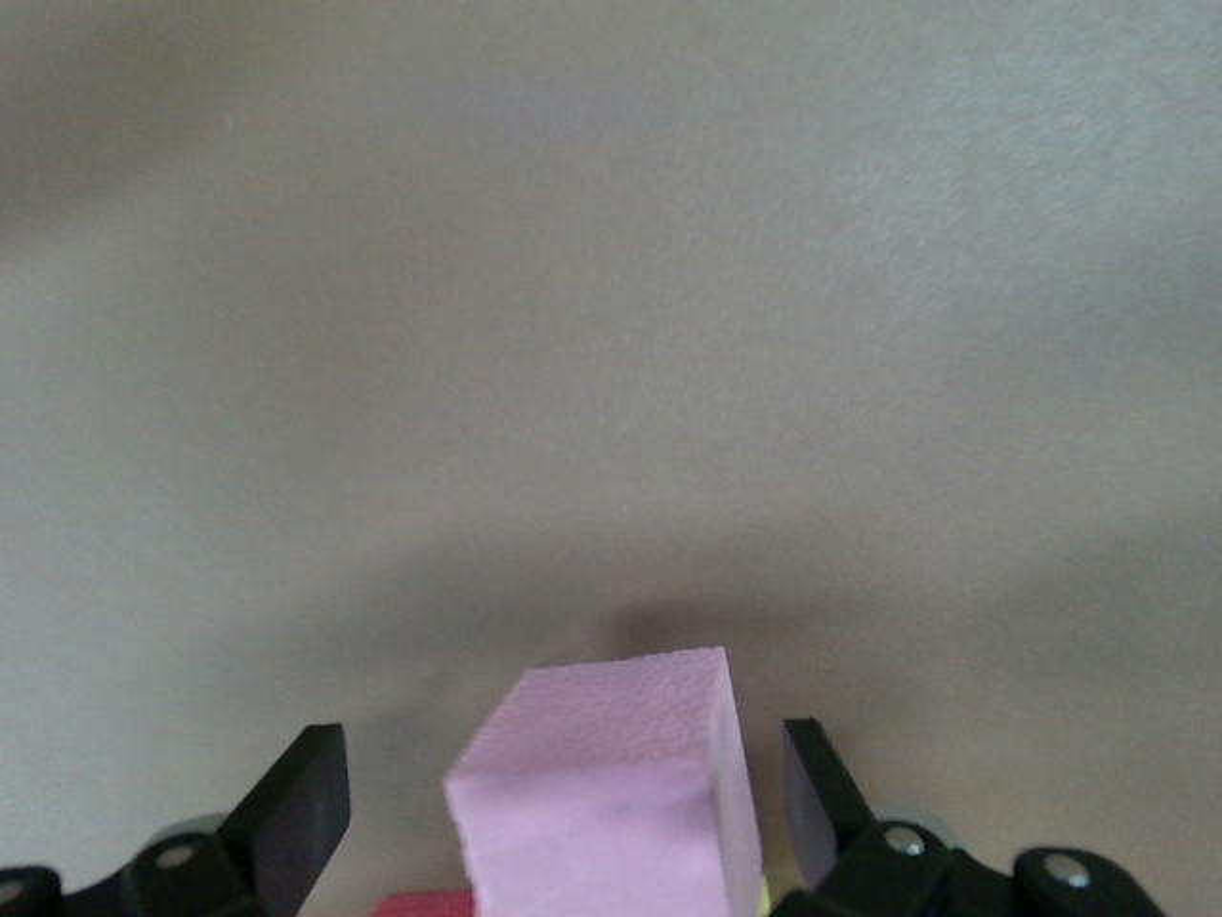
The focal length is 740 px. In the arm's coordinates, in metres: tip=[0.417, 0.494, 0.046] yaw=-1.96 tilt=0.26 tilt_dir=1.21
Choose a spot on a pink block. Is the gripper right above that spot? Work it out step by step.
Pink block: at (600, 793)
Going straight down, the gripper lands at: (567, 730)
Offset right in the image ≈ 0.011 m
Offset up in the image ≈ -0.006 m
Image right, in the arm's axes = (cos(yaw), sin(yaw)) = (cos(-1.96), sin(-1.96)) = (-0.379, -0.925)
Image up, in the arm's axes = (-sin(yaw), cos(yaw)) = (0.925, -0.379)
Move = offset right × image right + offset up × image up = 0.011 × (-0.379, -0.925) + (-0.006) × (0.925, -0.379) = (-0.010, -0.008) m
New position = tip + move = (0.417, 0.494) + (-0.010, -0.008) = (0.407, 0.486) m
Length of the move = √((-0.010)² + (-0.008)²) = 0.013 m
Lined up (within 0.02 m)? 0.013 < 0.02, so yes
